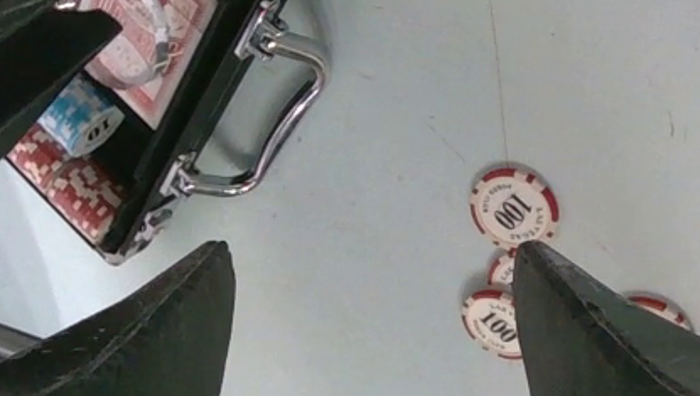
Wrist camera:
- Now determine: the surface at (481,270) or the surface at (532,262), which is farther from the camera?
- The surface at (481,270)
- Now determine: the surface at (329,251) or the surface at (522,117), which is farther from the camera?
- The surface at (329,251)
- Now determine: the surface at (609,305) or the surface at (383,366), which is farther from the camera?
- The surface at (383,366)
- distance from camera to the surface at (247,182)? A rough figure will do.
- 39 centimetres
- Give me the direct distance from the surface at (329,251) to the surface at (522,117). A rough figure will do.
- 14 centimetres
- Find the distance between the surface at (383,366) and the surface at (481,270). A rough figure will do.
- 10 centimetres
